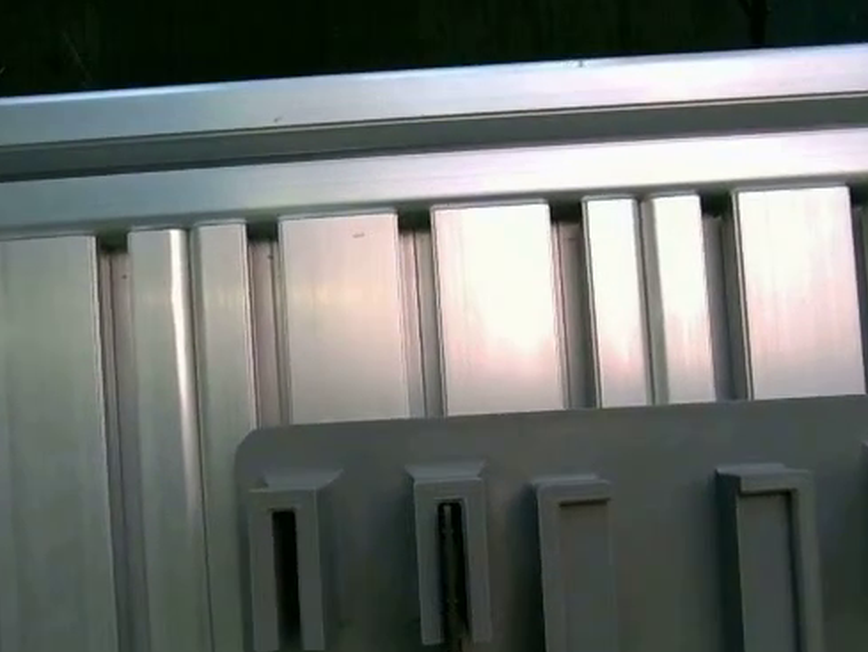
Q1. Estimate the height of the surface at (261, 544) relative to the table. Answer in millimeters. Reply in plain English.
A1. It's 29 millimeters up.

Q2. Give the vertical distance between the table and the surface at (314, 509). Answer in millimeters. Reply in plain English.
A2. Its height is 29 millimeters.

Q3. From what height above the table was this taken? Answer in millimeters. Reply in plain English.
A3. It's 181 millimeters up.

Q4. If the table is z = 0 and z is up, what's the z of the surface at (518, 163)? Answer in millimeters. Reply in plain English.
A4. Its height is 0 millimeters.

